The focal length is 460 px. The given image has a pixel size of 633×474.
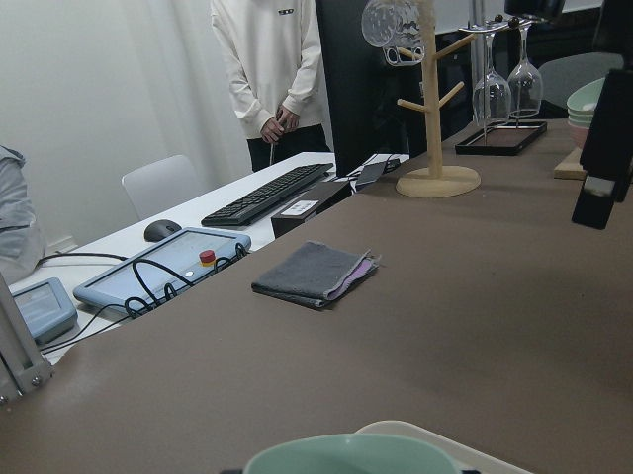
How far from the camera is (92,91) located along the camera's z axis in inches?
87.81

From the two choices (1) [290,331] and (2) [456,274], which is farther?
(2) [456,274]

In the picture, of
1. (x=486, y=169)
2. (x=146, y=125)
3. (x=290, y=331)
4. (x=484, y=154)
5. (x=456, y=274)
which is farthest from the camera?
(x=146, y=125)

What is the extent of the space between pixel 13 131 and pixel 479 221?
2.133 meters

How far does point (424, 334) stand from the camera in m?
0.450

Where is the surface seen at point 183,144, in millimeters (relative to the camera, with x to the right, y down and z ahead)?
(-739, -528, 2547)

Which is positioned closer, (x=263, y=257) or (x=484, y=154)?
(x=263, y=257)

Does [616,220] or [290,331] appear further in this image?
[616,220]

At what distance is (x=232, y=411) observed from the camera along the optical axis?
0.396 meters

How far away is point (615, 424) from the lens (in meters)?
0.322

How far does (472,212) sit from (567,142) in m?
0.403

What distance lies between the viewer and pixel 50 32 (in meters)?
2.064

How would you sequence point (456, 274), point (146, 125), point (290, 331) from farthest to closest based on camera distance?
point (146, 125) → point (456, 274) → point (290, 331)

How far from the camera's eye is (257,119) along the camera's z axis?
1.876m

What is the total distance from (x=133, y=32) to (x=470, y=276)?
2.353 metres

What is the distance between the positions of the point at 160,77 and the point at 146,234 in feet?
5.131

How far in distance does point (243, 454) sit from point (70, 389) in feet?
0.722

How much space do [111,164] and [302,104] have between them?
112.6cm

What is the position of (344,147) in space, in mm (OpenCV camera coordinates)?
(52, -175, 871)

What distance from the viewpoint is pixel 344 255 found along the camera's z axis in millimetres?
617

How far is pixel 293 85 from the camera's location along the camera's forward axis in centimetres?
182.2

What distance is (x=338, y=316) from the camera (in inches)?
19.80

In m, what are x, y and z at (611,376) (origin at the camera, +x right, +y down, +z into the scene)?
(0.233, 0.108, 0.361)
